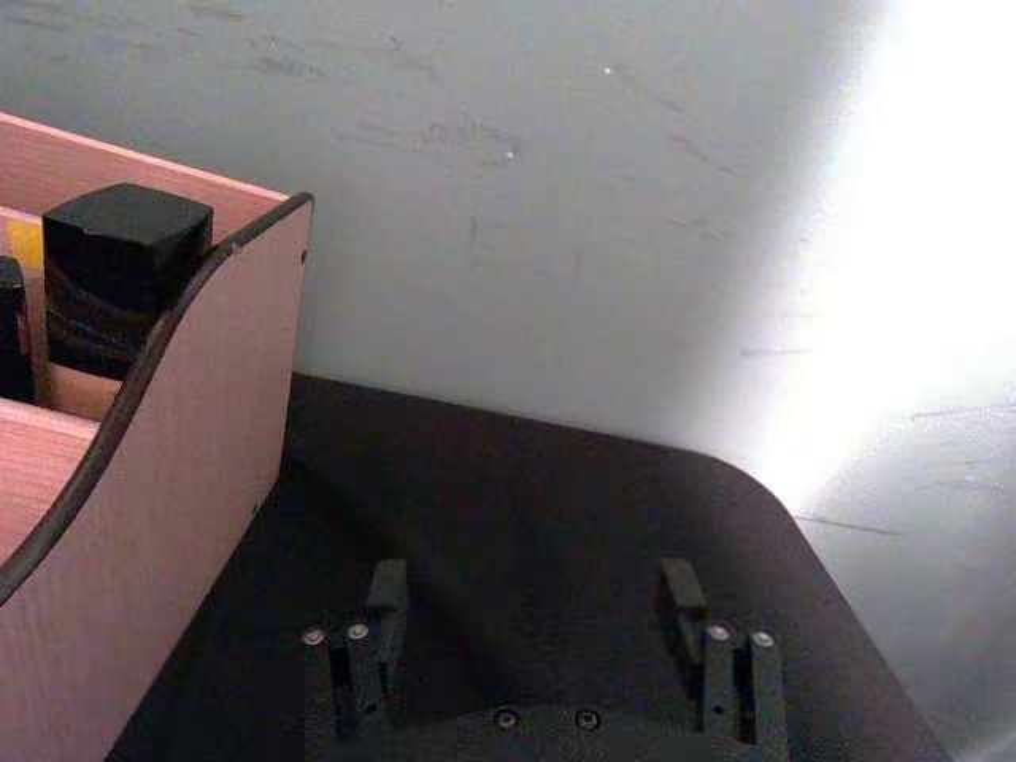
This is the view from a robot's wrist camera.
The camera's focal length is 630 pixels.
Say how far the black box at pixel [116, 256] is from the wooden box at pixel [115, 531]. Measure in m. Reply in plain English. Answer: That's roughly 0.065 metres.
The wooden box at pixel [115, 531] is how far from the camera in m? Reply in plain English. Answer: Close to 0.148 metres.
